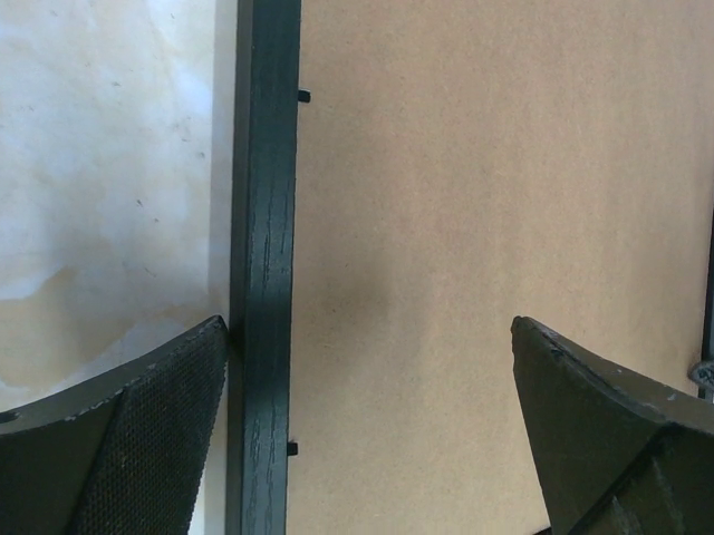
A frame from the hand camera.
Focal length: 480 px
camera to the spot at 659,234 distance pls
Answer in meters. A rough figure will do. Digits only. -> 0.29
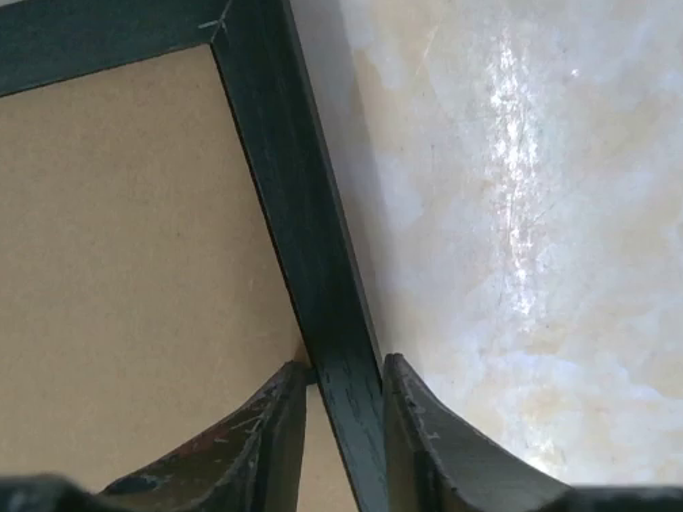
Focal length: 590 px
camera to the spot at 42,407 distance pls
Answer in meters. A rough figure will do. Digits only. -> 0.16
